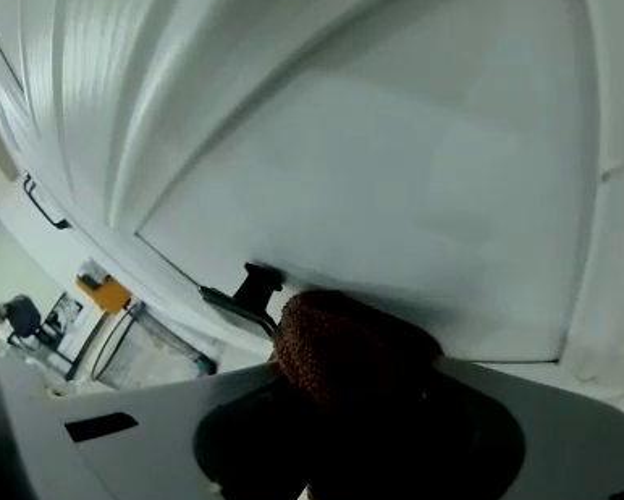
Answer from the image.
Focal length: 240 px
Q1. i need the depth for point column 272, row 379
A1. Approx. 8.5cm

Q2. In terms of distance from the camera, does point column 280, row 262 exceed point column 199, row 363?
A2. No

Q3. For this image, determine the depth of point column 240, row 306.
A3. Approx. 10.8cm

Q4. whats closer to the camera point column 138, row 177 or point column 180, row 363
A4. Point column 138, row 177

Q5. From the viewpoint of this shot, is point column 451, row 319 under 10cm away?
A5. Yes

